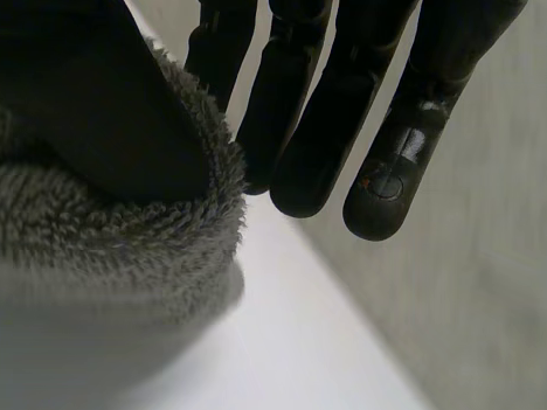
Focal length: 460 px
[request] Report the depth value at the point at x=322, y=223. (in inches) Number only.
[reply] 25.9
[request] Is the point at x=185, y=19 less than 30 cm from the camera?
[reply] no
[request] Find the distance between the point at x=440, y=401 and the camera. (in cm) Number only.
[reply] 62.2
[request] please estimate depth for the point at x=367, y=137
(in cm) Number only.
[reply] 63.2
